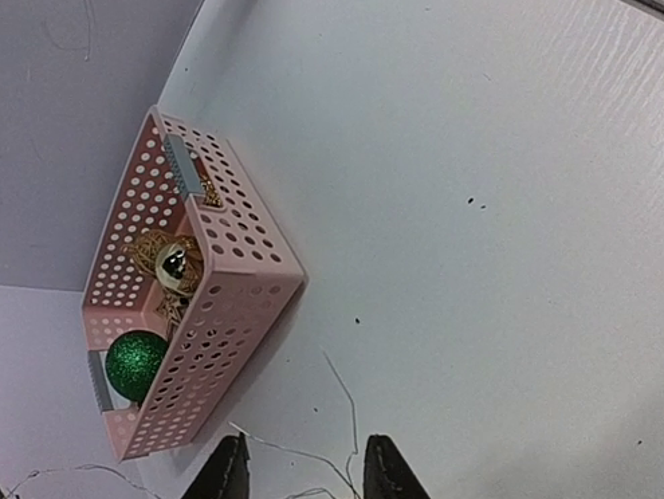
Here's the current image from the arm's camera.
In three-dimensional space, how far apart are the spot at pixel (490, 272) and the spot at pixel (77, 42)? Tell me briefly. Close to 0.591 m.
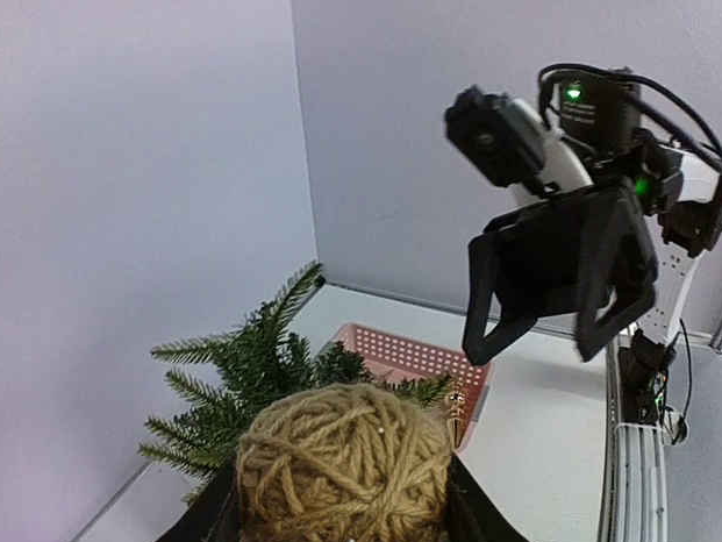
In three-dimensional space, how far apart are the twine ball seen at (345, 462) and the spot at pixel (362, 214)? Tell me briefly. Close to 0.869 m.
